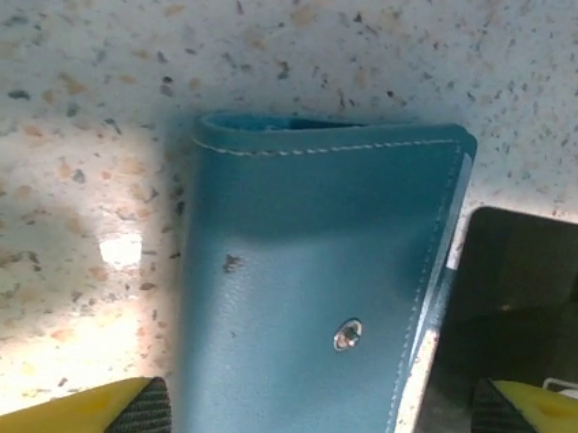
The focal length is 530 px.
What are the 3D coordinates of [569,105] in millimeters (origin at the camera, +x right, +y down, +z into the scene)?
(88, -35, 161)

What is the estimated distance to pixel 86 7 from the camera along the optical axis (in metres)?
0.087

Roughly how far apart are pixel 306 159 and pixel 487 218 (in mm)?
34

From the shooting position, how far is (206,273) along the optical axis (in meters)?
0.101

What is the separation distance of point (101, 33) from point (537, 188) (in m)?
0.142

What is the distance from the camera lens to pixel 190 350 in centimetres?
10.9

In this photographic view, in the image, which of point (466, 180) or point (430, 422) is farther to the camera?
point (466, 180)

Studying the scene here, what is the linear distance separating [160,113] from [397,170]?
0.050 meters

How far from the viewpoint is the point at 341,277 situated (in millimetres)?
116

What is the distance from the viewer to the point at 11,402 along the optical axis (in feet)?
0.361

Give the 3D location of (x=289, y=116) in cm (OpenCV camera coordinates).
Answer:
(0.0, -2.1, 11.3)

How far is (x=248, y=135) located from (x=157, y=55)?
0.073 ft

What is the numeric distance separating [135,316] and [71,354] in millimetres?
15

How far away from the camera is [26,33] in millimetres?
84

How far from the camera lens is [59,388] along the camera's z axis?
114mm

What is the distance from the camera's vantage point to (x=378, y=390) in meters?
0.146

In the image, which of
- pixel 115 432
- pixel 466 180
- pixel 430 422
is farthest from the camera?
pixel 466 180

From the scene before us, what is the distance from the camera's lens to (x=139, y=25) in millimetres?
92

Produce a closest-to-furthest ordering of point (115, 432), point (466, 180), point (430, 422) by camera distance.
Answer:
point (115, 432) < point (430, 422) < point (466, 180)

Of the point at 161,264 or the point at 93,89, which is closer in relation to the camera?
the point at 93,89

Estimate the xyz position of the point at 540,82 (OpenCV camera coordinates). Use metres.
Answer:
(0.073, -0.039, 0.150)

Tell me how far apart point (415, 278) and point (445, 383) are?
0.041 metres

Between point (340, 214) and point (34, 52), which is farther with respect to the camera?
point (340, 214)
